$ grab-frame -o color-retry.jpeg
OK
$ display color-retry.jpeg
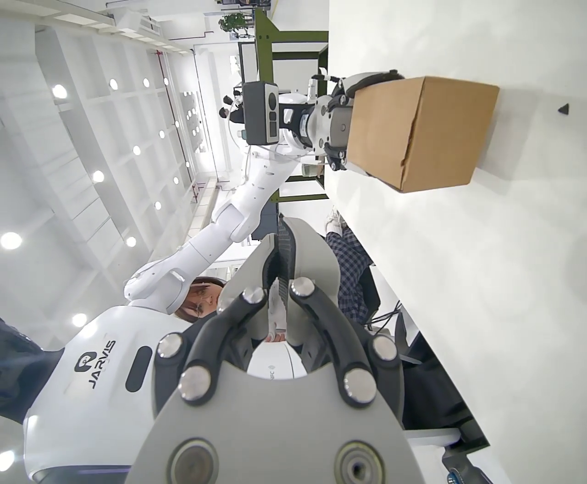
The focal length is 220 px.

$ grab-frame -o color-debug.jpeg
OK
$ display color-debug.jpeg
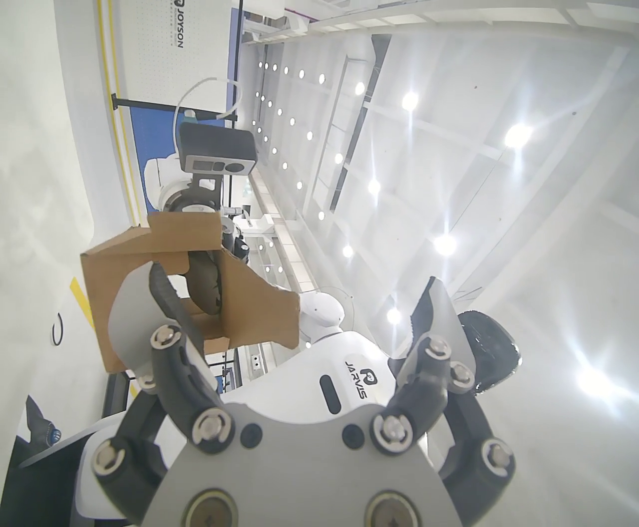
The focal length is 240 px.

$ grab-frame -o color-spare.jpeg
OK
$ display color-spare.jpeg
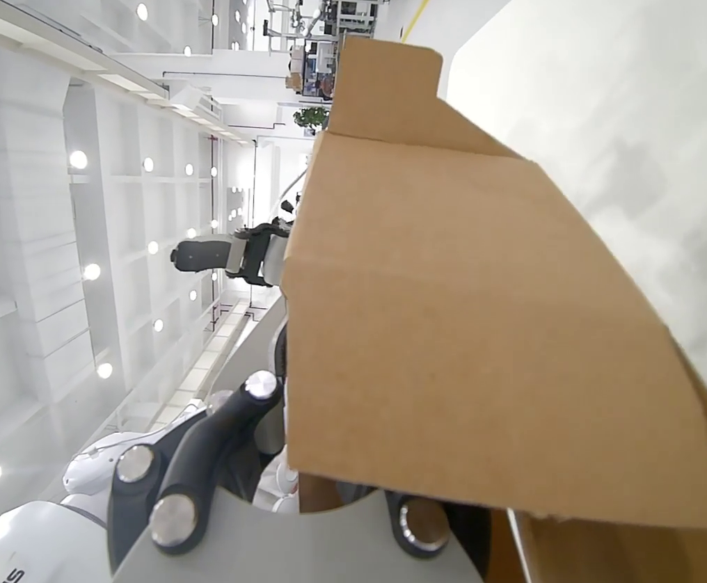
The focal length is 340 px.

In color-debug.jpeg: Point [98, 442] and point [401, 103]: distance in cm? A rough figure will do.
That's roughly 579 cm.
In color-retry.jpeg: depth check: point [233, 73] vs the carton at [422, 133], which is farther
That would be point [233, 73].
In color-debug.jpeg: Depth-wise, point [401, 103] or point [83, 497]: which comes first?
Point [83, 497] is nearer.
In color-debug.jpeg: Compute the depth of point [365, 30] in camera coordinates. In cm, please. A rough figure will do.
Maybe 459 cm.
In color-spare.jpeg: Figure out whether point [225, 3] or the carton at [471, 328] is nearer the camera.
It's the carton at [471, 328].
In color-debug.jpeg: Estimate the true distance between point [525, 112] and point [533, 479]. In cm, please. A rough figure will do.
About 499 cm, straight-line.
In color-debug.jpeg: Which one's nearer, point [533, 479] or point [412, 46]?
I'd say point [533, 479].
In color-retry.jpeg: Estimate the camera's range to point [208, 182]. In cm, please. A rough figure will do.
About 661 cm from the camera.
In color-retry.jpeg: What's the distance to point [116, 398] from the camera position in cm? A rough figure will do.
Point [116, 398] sits about 28 cm away.
